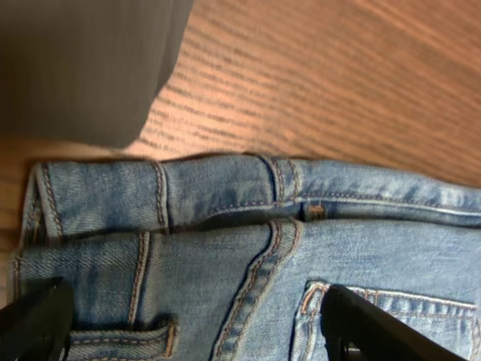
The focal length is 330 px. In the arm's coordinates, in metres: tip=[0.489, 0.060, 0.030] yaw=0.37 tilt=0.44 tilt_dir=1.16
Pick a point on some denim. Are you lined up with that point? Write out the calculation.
Denim: pixel (201, 247)
Going straight down, the gripper lands at: (176, 264)
Error right in the image ~ 0.010 m
Error up in the image ~ 0.006 m
Image right, in the arm's axes = (cos(yaw), sin(yaw)) = (cos(0.37), sin(0.37)) = (0.932, 0.362)
Image up, in the arm's axes = (-sin(yaw), cos(yaw)) = (-0.362, 0.932)
Move = error right * image right + error up * image up = 0.010 * (0.932, 0.362) + 0.006 * (-0.362, 0.932) = (0.007, 0.009) m
Target = tip + move = (0.489, 0.060) + (0.007, 0.009) = (0.496, 0.069) m
Length of the move = sqrt(0.007**2 + 0.009**2) = 0.011 m
Lined up (within 0.02 m)? 0.011 < 0.02, so yes
